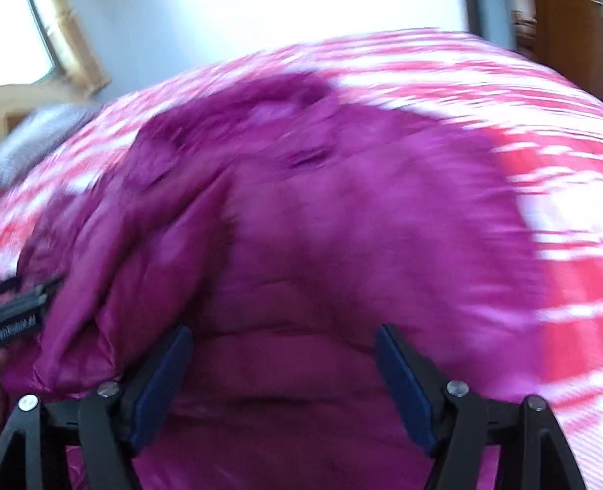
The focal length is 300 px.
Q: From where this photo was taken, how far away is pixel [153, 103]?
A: 72.0 cm
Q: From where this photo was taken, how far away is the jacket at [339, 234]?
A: 15.7 cm
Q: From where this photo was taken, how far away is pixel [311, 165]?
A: 21.7 cm
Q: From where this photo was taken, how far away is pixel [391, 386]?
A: 8.8 cm
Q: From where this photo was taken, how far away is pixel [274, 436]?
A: 10.7 cm
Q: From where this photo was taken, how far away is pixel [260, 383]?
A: 12.4 cm
